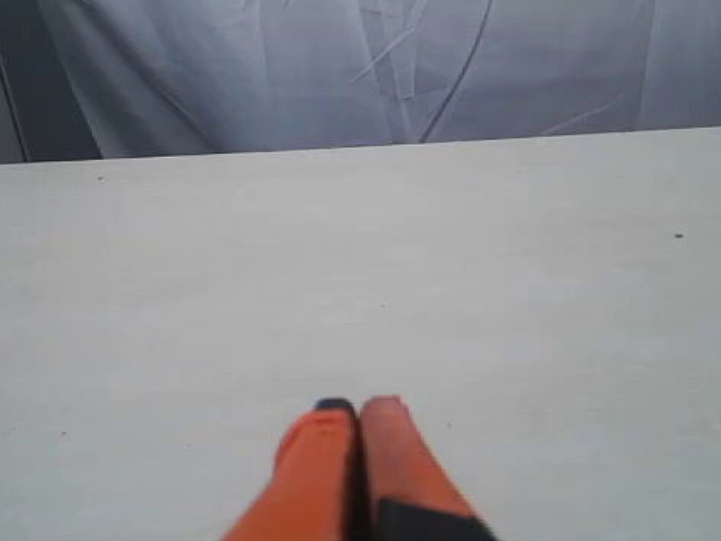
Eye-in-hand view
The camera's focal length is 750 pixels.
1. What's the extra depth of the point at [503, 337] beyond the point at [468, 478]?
roughly 0.090 m
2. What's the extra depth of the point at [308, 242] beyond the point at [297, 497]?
roughly 0.458 m
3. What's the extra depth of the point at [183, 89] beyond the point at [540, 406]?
roughly 0.443 m
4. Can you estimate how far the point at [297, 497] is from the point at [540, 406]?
roughly 0.326 m
